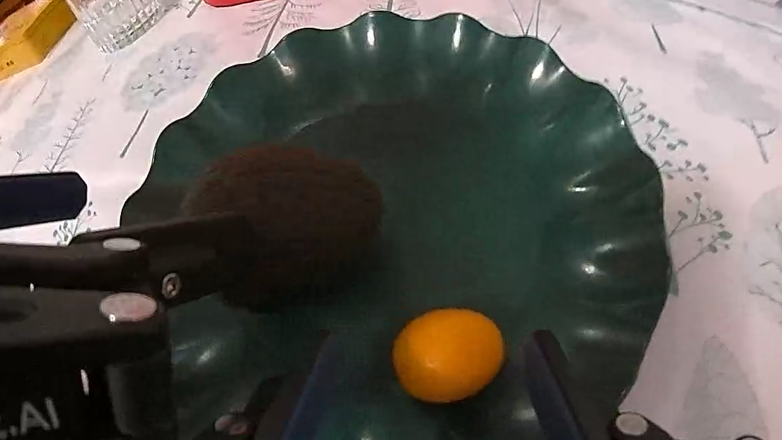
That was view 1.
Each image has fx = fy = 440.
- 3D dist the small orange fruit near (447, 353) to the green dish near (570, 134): 12 cm
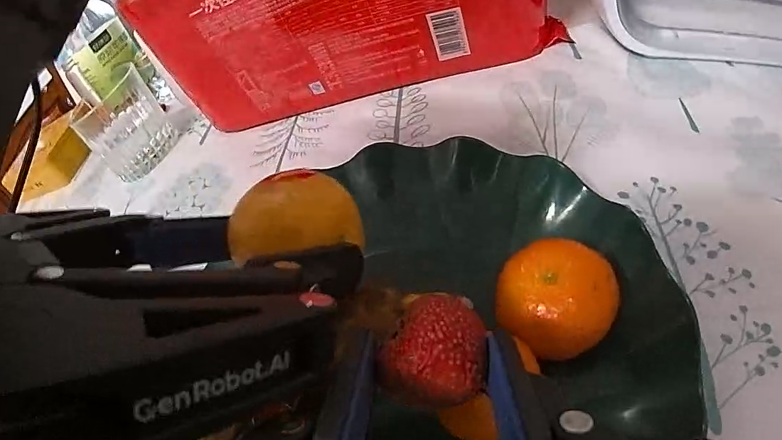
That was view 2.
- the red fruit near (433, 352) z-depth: 10 cm
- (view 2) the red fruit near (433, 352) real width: 3 cm
